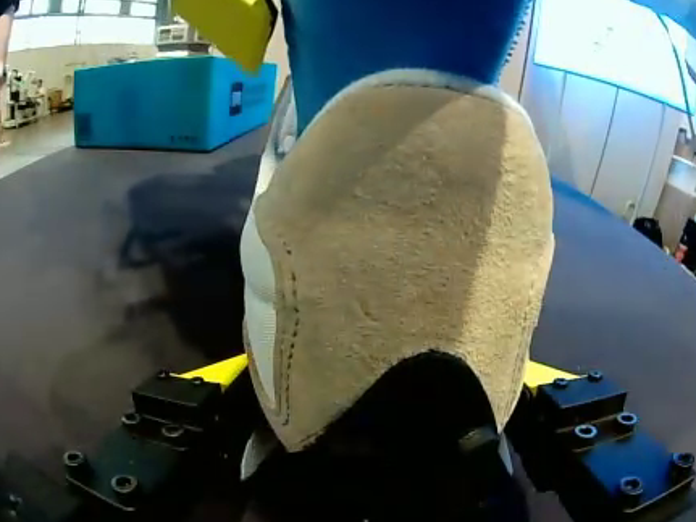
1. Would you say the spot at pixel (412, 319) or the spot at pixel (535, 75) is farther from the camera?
spot at pixel (535, 75)
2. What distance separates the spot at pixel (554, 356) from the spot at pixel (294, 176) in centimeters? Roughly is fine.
18
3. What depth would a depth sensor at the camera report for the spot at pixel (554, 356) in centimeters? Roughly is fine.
16
